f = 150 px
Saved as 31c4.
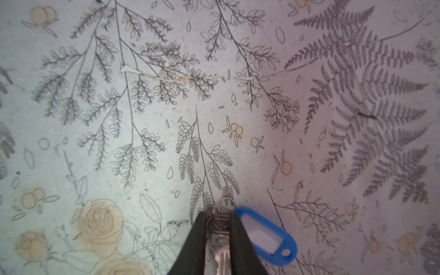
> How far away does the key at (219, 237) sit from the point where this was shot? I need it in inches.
3.9 in.
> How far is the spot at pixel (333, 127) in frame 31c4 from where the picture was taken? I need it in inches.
4.3 in.
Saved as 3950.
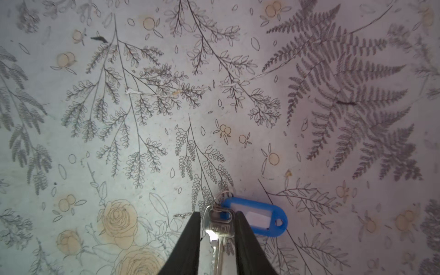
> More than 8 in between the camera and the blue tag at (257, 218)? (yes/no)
No.
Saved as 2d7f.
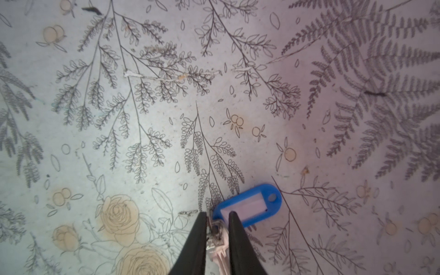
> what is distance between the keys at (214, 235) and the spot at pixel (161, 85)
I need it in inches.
3.9 in.
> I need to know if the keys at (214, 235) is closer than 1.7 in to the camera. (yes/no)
No.
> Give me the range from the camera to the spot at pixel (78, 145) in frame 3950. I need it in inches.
4.5 in.
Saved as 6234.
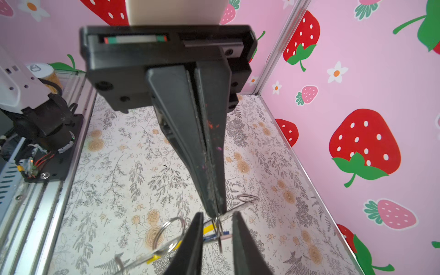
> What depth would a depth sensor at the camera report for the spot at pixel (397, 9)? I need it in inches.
14.9 in.
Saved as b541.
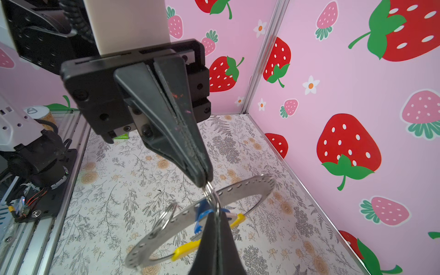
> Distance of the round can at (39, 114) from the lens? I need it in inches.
19.3 in.
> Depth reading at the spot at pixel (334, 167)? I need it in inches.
20.0 in.
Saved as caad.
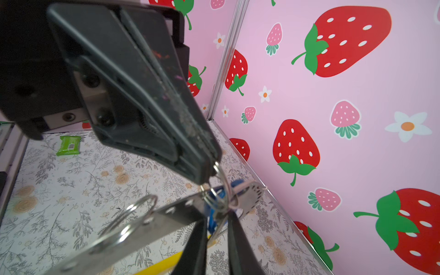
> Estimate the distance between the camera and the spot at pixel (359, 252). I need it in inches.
16.7 in.
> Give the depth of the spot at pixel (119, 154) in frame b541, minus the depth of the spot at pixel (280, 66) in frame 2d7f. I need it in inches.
16.6 in.
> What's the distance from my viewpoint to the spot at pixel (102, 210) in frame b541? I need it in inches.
15.5 in.
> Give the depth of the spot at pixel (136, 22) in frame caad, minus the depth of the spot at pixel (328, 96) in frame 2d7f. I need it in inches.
-1.4 in.
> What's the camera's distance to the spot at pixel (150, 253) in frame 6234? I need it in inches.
13.1 in.
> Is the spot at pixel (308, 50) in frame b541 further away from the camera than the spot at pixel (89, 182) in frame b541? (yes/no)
Yes.
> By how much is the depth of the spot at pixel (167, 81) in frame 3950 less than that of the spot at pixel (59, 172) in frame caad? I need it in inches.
13.2 in.
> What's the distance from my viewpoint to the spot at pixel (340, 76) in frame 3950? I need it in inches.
4.7 in.
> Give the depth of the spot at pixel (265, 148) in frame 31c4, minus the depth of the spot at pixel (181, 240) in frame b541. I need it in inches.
-11.0 in.
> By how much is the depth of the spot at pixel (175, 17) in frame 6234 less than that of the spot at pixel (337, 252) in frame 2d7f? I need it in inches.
0.9 in.
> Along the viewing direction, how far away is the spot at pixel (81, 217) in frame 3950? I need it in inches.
4.5 in.
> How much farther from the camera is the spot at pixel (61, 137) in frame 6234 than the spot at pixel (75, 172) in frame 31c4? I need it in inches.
11.4 in.
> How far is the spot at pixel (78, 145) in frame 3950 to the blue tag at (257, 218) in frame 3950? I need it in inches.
5.6 in.
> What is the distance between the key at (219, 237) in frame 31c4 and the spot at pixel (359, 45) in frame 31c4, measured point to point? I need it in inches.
6.2 in.
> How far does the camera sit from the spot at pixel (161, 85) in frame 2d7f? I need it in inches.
4.0 in.
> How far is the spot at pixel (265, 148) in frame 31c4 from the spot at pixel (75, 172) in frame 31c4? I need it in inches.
4.7 in.
